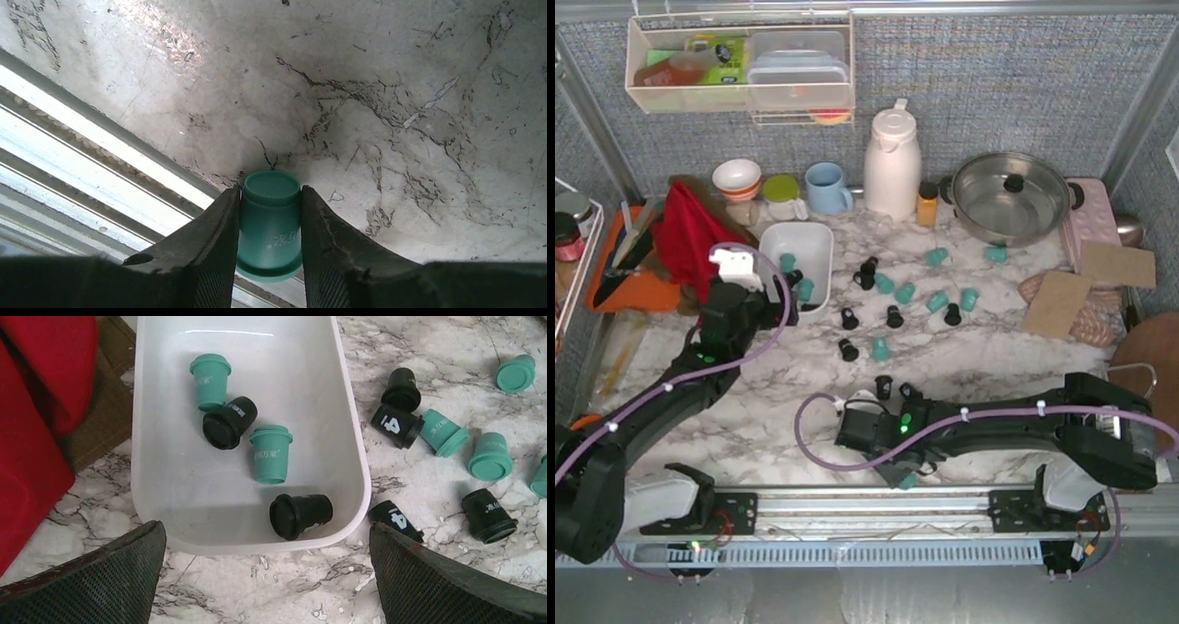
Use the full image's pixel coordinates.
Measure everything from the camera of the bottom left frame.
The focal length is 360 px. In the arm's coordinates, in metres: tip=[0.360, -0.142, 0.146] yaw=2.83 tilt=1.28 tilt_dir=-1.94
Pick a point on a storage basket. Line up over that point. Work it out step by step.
Storage basket: pixel (168, 470)
Spot straight below the gripper: (226, 578)
Offset right in the image ~ -0.052 m
Offset up in the image ~ 0.084 m
Image right, in the arm's axes = (cos(yaw), sin(yaw)) = (cos(2.83), sin(2.83)) = (-0.952, 0.307)
Image up, in the arm's axes = (-sin(yaw), cos(yaw)) = (-0.307, -0.952)
Move = offset right * image right + offset up * image up = -0.052 * (-0.952, 0.307) + 0.084 * (-0.307, -0.952) = (0.024, -0.096) m
Target = tip + move = (0.360, -0.142) + (0.024, -0.096) = (0.384, -0.238) m
Distance to move = sqrt(0.024**2 + (-0.096)**2) = 0.099 m
Lined up already (within 0.02 m)? 0.099 >= 0.02, so no
